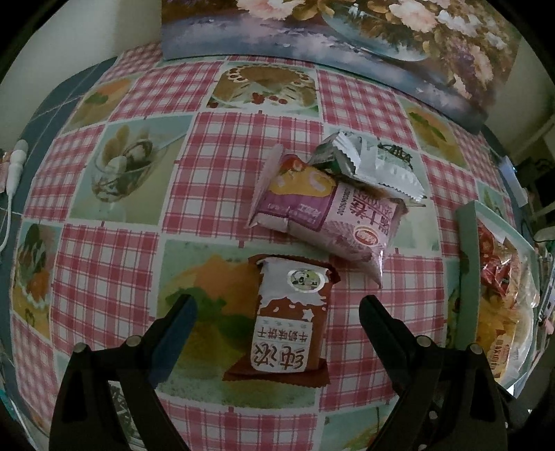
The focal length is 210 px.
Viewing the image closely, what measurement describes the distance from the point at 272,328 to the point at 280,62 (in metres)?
0.303

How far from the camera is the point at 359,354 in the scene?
12.7cm

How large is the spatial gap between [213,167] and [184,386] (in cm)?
16.4

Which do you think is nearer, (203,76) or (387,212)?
(387,212)

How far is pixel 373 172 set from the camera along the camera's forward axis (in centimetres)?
10.4

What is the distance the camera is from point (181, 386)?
108 mm

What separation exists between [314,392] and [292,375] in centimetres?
3.9

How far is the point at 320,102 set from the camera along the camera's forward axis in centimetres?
19.1

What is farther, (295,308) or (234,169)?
(234,169)

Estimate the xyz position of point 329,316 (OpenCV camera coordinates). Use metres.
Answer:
(0.036, 0.053, 0.133)

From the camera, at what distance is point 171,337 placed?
0.078 metres

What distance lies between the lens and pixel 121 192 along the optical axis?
0.466ft

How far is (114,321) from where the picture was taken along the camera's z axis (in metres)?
0.114

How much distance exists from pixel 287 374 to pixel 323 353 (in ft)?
0.120

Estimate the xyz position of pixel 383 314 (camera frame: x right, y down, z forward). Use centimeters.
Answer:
(5.1, 3.6, 8.7)

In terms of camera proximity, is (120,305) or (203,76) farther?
(203,76)

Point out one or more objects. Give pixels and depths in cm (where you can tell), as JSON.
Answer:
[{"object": "brown biscuit packet", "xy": [289, 322], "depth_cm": 10.7}, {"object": "flower painting", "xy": [346, 35]}, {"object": "white cable", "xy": [15, 166]}, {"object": "pink packet", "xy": [326, 215], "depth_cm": 11.5}, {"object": "silver-green packet", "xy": [368, 163], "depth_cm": 10.4}]

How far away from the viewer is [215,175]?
6.06 inches
